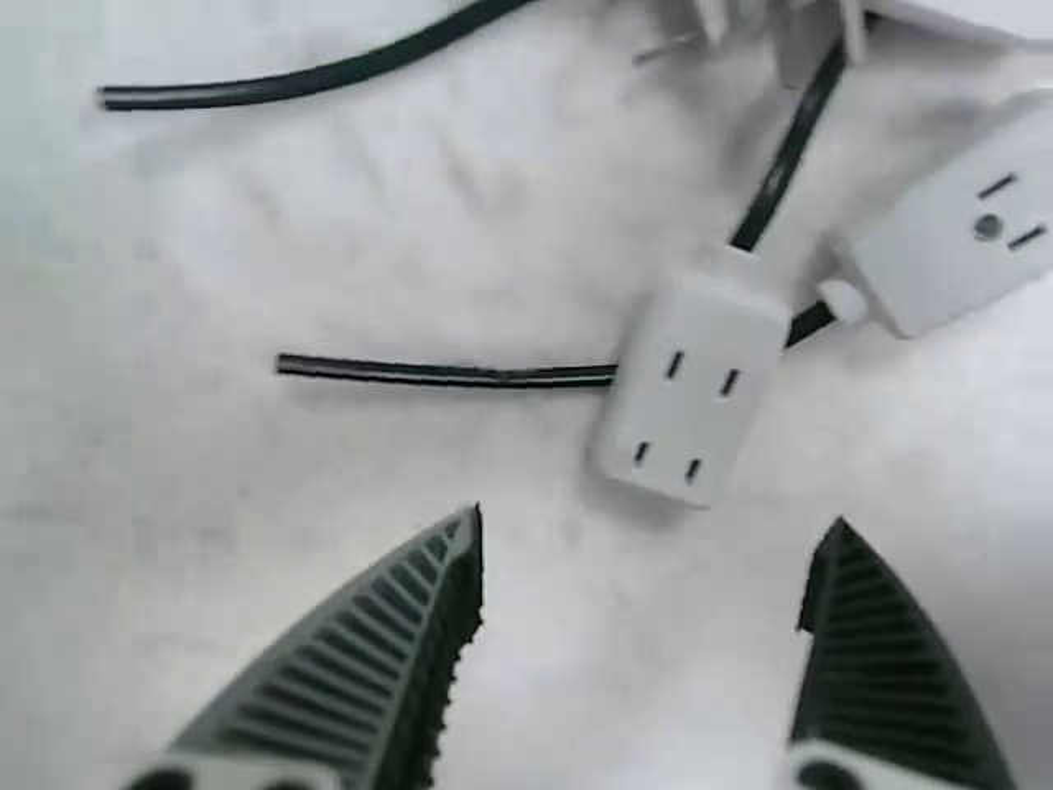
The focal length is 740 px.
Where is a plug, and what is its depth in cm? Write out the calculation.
Pixel: (708, 338)
Edges: (647, 490), (742, 251)
Span in the image = √((742 - 647)² + (490 - 251)²) = 257 px
Real span ≈ 5.7 cm
Depth = focal length · real span / span in the image = 740 · 5.7 / 257 = 16.4 cm
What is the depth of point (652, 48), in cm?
16.1
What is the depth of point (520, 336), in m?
0.18
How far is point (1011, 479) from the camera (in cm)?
18.3
